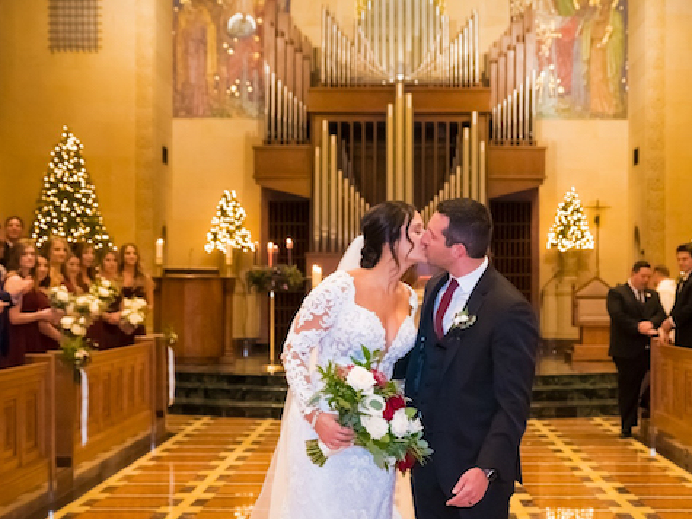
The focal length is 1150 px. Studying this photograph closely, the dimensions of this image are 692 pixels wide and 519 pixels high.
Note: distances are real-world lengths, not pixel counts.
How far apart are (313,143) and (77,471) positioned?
34.6 feet

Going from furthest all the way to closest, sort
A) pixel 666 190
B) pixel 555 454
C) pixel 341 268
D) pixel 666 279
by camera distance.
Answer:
pixel 666 190 > pixel 666 279 > pixel 555 454 > pixel 341 268

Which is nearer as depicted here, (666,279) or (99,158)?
(666,279)

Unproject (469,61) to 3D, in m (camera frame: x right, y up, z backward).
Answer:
(2.02, 3.20, -18.78)

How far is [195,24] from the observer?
19469 millimetres

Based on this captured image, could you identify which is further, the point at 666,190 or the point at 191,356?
the point at 666,190

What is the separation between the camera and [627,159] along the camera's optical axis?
1890 centimetres

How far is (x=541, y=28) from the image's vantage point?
63.2 ft

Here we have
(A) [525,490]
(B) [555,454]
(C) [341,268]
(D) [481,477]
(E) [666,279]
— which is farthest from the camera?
(E) [666,279]

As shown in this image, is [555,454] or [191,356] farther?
[191,356]

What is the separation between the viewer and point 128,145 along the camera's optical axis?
18098mm

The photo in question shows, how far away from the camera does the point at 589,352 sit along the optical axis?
51.2ft

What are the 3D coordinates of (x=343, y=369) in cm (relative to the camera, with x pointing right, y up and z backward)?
(-1, -36, -377)

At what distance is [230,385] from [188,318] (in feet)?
4.76

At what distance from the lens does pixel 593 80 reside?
19.1 metres

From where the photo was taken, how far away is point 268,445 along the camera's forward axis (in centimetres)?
1082

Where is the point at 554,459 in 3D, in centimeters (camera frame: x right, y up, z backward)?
(181, -174, -983)

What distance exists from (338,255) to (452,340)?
13907 mm

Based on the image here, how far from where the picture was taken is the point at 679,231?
17.5m

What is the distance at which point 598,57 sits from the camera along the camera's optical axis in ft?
62.9

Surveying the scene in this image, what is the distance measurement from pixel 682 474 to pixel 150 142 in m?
11.2

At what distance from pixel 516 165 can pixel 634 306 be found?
25.0 feet

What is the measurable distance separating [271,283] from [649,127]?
6811 millimetres
